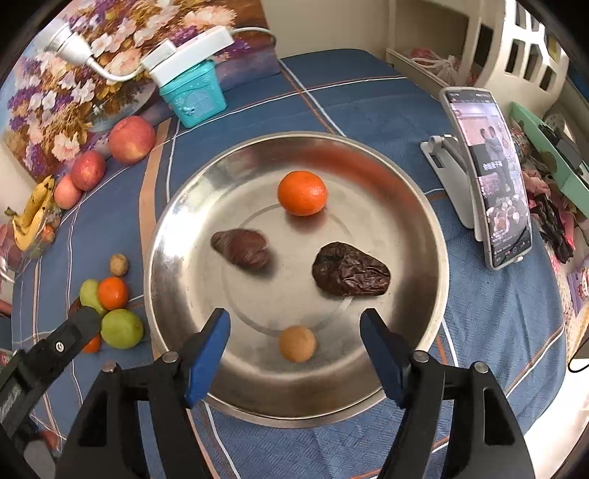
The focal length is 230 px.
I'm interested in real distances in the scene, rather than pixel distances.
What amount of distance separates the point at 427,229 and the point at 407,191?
0.112 ft

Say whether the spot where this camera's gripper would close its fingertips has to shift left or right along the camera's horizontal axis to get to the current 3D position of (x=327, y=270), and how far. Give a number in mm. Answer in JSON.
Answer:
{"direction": "right", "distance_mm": 20}

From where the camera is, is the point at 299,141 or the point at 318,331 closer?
the point at 318,331

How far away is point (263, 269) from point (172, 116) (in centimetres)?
33.7

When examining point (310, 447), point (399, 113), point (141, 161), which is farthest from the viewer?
point (141, 161)

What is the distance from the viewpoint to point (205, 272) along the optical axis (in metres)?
0.19

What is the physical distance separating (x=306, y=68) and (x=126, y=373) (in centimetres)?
44.1

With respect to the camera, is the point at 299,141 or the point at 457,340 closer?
the point at 457,340

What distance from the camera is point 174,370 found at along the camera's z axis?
0.208 ft

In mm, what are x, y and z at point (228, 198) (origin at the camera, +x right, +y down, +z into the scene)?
(-61, -52, 203)

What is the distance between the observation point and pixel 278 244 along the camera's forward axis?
0.19 metres

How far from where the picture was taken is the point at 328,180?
195mm

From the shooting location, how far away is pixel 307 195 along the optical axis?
0.16m

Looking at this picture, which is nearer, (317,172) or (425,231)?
(425,231)

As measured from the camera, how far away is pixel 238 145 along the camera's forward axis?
190 mm

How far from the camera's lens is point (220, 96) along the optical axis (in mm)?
253

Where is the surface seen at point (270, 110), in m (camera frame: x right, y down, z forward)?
(-0.030, -0.185, 0.251)

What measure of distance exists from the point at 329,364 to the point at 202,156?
9.80 inches

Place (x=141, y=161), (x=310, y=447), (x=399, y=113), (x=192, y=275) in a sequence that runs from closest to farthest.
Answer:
(x=310, y=447) → (x=192, y=275) → (x=399, y=113) → (x=141, y=161)

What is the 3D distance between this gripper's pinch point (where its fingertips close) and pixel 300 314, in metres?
0.04

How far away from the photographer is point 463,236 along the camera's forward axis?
161mm

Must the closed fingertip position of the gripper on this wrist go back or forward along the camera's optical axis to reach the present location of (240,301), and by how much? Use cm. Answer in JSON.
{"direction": "forward", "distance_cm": 4.4}

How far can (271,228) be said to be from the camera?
0.19m

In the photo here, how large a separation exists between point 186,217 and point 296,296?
0.12m

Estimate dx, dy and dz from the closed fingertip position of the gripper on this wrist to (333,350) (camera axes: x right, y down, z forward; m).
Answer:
(0.027, 0.033, 0.021)

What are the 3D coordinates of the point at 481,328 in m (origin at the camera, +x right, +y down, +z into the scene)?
(0.156, 0.063, 0.131)

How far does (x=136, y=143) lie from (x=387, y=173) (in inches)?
12.64
